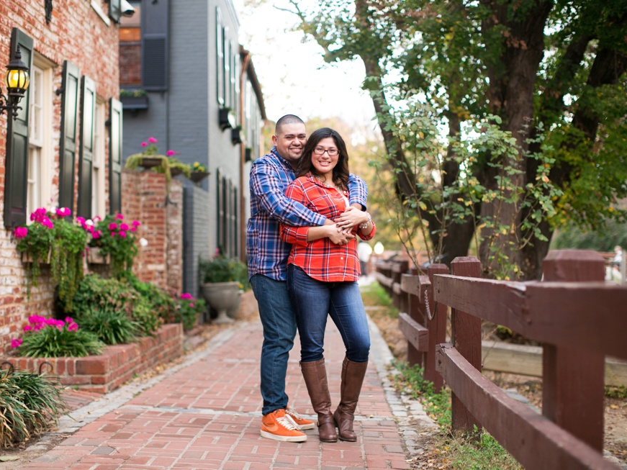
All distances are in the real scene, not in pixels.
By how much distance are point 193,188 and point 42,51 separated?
17.1 feet

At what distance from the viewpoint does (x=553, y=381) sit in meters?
2.17

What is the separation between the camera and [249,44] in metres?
22.3

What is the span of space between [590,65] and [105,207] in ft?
22.4

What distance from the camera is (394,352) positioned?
905cm

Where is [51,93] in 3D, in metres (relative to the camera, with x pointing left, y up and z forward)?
(2.69, 1.46, 7.21)

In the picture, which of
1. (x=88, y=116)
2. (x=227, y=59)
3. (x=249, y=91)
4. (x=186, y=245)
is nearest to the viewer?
(x=88, y=116)

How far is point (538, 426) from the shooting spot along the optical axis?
88.4 inches

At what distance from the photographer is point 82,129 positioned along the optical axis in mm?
7902

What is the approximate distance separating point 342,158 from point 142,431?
6.96ft

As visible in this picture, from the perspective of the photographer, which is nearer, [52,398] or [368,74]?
[52,398]

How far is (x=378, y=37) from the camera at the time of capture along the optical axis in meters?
8.64

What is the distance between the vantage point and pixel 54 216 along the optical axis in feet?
22.3

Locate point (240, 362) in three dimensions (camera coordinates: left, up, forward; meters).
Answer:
(0.81, -1.41, 7.81)

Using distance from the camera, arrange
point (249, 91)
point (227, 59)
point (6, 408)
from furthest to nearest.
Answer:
point (249, 91) → point (227, 59) → point (6, 408)

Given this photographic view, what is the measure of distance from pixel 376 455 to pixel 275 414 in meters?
0.68

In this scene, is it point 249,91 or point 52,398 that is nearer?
point 52,398

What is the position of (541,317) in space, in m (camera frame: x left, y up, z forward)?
(-0.70, -0.25, 2.18)

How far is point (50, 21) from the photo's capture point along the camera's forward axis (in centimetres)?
701

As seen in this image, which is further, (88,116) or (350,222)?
(88,116)

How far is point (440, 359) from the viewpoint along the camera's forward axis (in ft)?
14.5

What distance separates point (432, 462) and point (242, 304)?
9935 mm

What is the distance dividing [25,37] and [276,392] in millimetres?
4042
